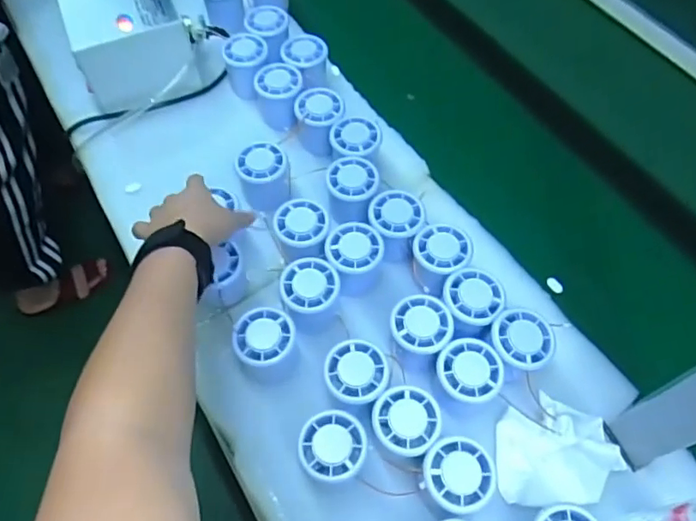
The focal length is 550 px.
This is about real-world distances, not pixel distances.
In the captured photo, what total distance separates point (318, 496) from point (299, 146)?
0.381 m

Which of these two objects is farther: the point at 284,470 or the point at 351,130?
the point at 351,130

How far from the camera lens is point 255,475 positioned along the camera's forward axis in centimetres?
48.6

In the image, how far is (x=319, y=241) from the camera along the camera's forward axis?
538mm

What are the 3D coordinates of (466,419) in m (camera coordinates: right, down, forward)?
(0.108, 0.144, 0.502)

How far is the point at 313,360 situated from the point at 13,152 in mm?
799

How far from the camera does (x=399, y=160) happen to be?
0.643 metres

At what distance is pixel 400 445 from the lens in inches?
17.65

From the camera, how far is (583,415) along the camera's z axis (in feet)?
1.619

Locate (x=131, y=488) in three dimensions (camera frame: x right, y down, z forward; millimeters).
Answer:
(-95, 100, 243)

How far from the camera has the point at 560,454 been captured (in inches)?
18.88

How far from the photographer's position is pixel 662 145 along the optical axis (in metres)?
0.843

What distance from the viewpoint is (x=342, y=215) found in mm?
603

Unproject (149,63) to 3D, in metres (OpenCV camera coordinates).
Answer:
(-0.230, -0.228, 0.640)

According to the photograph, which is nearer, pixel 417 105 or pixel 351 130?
pixel 351 130

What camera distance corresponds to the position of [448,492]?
0.425 meters

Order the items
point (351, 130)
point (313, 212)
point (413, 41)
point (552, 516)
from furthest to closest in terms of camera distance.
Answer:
point (413, 41) > point (351, 130) > point (313, 212) > point (552, 516)

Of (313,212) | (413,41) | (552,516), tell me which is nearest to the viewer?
(552,516)

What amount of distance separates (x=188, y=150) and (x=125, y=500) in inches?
19.86

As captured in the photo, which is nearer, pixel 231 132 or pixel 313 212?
pixel 313 212

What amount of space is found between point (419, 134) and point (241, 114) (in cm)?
25.4

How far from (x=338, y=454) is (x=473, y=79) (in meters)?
0.521

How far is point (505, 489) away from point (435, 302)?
17.0 cm
